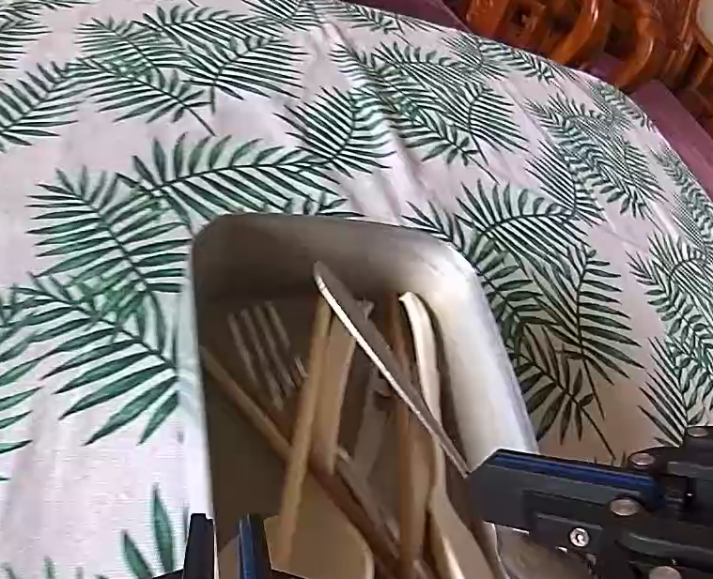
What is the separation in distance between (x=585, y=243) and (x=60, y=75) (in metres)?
0.39

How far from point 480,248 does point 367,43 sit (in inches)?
10.31

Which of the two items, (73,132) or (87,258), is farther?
(73,132)

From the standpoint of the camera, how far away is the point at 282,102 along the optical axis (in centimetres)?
38.4

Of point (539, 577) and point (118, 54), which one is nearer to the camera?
point (539, 577)

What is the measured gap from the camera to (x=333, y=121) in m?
0.39

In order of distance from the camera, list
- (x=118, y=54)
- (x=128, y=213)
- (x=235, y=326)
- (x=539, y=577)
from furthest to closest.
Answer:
(x=118, y=54) > (x=128, y=213) > (x=235, y=326) > (x=539, y=577)

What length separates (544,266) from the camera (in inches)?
14.54

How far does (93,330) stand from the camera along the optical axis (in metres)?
0.22

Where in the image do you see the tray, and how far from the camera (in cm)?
[229,239], 22.0 cm

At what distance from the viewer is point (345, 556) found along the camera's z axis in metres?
0.18

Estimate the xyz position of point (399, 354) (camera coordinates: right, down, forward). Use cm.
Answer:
(1.9, 2.8, 25.6)

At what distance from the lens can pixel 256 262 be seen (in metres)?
0.23

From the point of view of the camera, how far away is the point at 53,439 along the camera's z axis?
18.8cm

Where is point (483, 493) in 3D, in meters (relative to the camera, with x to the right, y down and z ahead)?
(0.038, 0.056, 0.157)

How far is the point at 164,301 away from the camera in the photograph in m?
0.25

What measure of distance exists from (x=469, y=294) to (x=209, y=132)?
0.19 m

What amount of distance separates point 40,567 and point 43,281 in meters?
0.13
